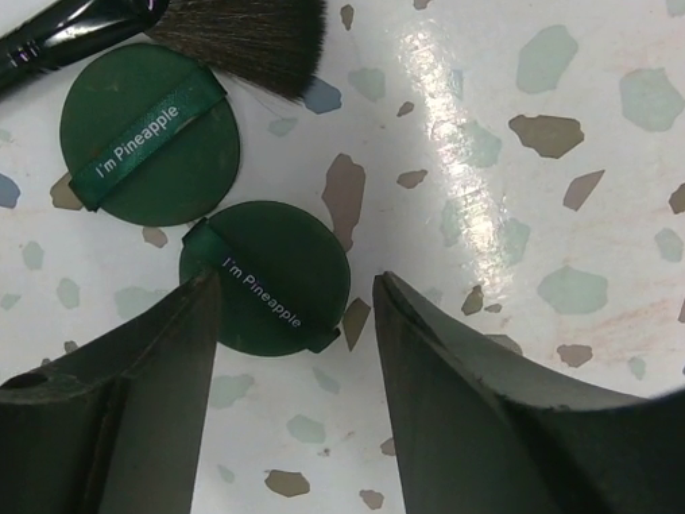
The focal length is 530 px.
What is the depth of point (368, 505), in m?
0.191
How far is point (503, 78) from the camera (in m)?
0.143
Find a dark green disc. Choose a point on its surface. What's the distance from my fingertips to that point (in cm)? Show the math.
Where the fingertips would meet: pixel (294, 282), depth ~ 14.9 cm
Dark green disc: pixel (140, 88), depth ~ 14.4 cm
Forward = object depth - fingertip depth = 14.4 - 14.9 = -0.5 cm
Right of the fingertips ~ -4.2 cm
Down from the fingertips ~ -5.3 cm
Total distance = sqrt(forward**2 + right**2 + down**2) = sqrt((-0.5)**2 + (-4.2)**2 + (-5.3)**2) = 6.8 cm
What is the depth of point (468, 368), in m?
0.078
